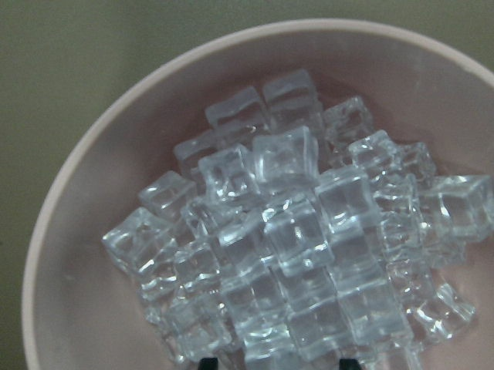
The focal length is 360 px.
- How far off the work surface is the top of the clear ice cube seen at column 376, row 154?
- 2.2 inches
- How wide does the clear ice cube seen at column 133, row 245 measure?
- 1.1 inches
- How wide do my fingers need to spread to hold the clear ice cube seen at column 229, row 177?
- 0.8 inches
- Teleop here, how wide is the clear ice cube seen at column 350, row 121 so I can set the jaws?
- 0.9 inches
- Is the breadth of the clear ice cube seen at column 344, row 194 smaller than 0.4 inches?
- no
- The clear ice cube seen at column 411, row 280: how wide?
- 0.8 inches
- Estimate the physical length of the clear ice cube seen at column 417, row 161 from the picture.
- 0.8 inches
